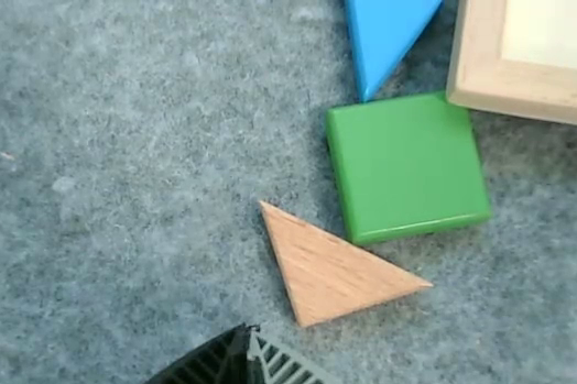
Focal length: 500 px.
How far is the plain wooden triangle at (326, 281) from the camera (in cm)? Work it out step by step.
Real span ≈ 2.3 cm
Endpoints: (305, 325), (346, 243)
Span in pixels = √((346 − 305)² + (325 − 243)²) = 92 px
Distance from the camera = focal length × real span ÷ span in pixels = 500 × 2.3 ÷ 92 = 12.5 cm
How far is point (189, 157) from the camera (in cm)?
13.8
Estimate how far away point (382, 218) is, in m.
0.12
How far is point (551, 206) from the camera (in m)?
0.13
